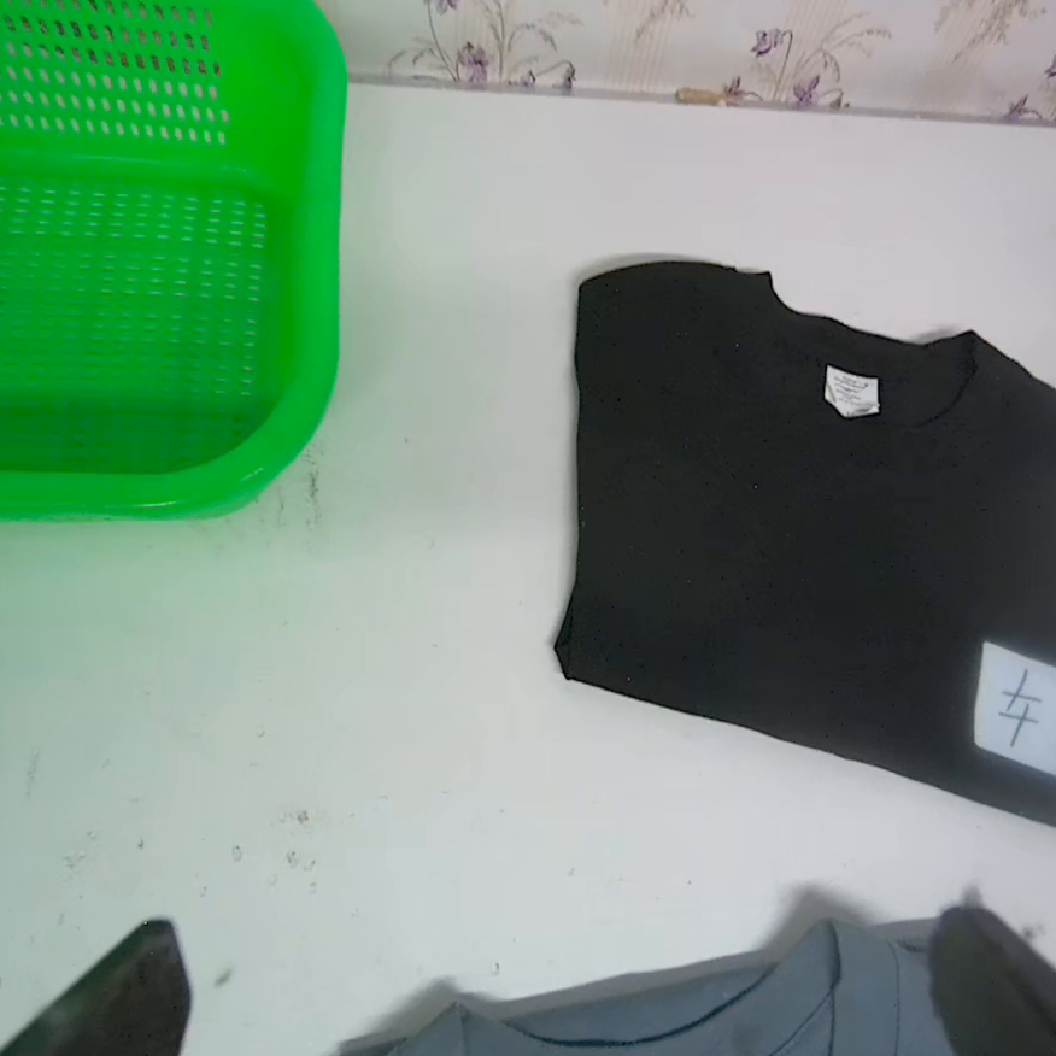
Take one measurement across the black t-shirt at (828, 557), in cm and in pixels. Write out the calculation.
Real size: about 22.9 cm
Edge pixels: (776, 736), (892, 340)
Size in the image = sqrt((892 - 776)^2 + (736 - 340)^2) = 413 px
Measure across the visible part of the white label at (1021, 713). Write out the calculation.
Real size: about 4.9 cm
Edge pixels: (1016, 761), (1027, 657)
Size in the image = sqrt((1027 - 1016)^2 + (761 - 657)^2) = 105 px
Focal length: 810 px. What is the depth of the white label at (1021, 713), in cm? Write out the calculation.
Distance = focal length * real size / size in the image = 810 * 4.9 / 105 = 37.8 cm
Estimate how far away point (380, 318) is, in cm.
43.3
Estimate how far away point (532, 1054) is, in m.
0.308
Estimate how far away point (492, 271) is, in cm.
45.7
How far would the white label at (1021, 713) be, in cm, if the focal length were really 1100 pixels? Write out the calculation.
Distance = focal length * real size / size in the image = 1100 * 4.9 / 105 = 51.3 cm
